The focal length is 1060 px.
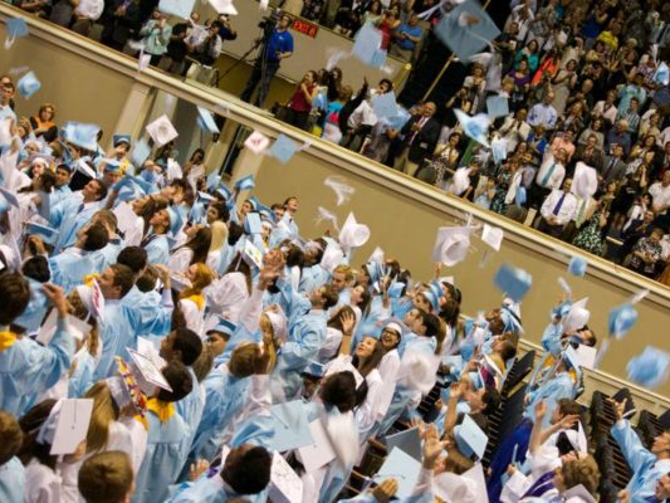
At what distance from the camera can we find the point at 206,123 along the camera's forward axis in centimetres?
1493

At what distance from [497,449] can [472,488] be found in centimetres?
422

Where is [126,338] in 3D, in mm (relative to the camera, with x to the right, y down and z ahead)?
(-1307, 547, 6685)

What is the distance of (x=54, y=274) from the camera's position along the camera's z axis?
7.09m

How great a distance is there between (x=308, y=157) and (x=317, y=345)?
28.9 ft

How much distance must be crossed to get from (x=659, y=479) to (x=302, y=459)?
128 inches

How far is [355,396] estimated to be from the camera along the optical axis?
5.98m

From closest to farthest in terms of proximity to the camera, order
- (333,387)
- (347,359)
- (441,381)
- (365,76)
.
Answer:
1. (333,387)
2. (347,359)
3. (441,381)
4. (365,76)

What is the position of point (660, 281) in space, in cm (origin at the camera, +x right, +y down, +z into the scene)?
(492, 45, 1605)

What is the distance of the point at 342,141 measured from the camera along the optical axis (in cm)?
1658

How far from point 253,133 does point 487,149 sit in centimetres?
359

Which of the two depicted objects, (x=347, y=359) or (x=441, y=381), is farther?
(x=441, y=381)

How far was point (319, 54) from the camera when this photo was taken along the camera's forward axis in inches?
758

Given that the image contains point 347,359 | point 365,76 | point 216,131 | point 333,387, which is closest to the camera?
point 333,387

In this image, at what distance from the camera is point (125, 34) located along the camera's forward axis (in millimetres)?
16988

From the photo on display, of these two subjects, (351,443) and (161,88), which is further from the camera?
(161,88)

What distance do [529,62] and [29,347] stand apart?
14227mm

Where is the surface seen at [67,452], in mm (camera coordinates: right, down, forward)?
(-1039, 778, 4143)

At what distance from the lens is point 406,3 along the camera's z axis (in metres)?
18.5

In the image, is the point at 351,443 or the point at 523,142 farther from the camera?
the point at 523,142

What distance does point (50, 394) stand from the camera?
5.19 m

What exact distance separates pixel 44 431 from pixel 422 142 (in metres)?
12.9

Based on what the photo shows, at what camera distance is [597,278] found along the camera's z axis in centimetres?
1570
